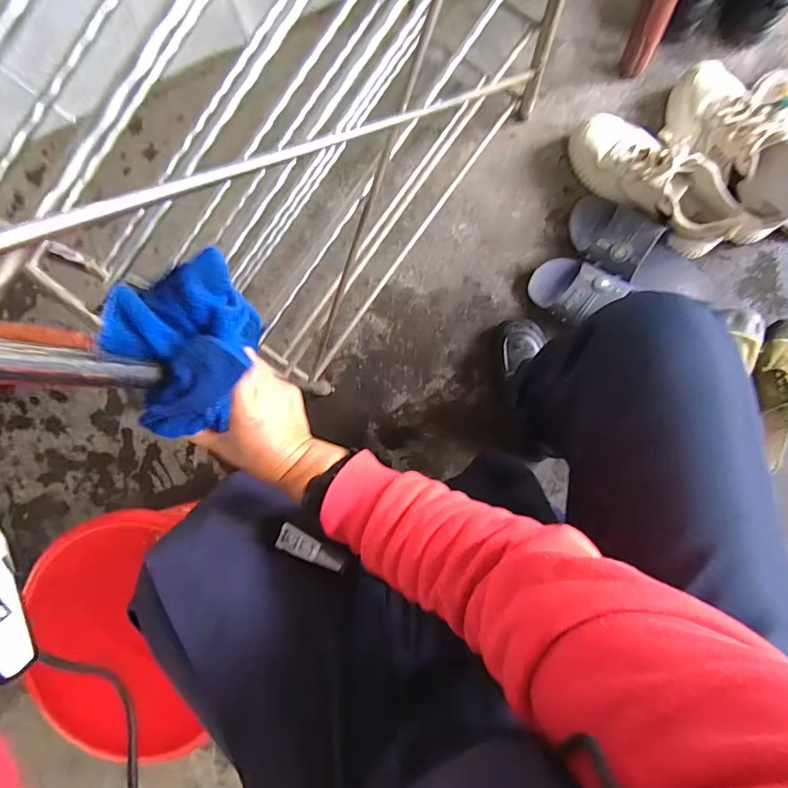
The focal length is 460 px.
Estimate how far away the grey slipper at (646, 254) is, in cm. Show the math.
Opposite edges: (570, 213), (713, 290)
Physical span across the view ≈ 26.2 cm
Apparent span = √((713 − 570)² + (290 − 213)²) = 162 px
Depth = focal length × physical span ÷ apparent span = 460 × 26.2 ÷ 162 = 74.4 cm
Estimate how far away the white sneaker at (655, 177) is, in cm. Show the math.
Opposite edges: (578, 127), (733, 235)
Physical span across the view ≈ 29.7 cm
Apparent span = √((733 − 578)² + (235 − 127)²) = 189 px
Depth = focal length × physical span ÷ apparent span = 460 × 29.7 ÷ 189 = 72.3 cm
